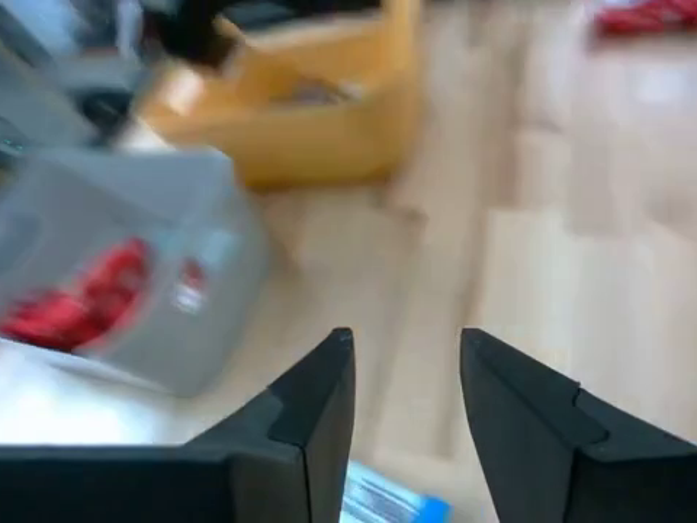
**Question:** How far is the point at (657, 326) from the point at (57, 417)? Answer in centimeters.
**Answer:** They're about 36.4 centimeters apart.

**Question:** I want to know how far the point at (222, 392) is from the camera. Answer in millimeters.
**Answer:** I'd say 284 millimeters.

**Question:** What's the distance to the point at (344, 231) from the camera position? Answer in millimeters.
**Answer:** 328 millimeters, roughly.

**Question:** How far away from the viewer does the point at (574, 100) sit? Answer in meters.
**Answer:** Looks like 0.327 meters.

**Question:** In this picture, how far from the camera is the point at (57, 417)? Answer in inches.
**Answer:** Depth: 12.5 inches.

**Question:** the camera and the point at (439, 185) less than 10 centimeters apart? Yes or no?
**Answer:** no

